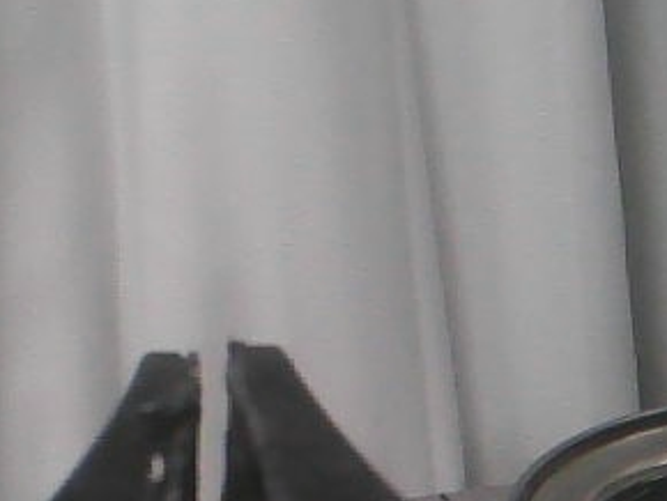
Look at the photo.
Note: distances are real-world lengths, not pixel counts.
How far is pixel (534, 118) to pixel (221, 19)?

0.195 m

Can you tell me whether pixel (642, 37) or pixel (14, 83) is closer to the camera?

pixel (14, 83)

What distance separates pixel (221, 19) from the camera?

0.621 m

Estimate depth: pixel (520, 426).

0.724 m

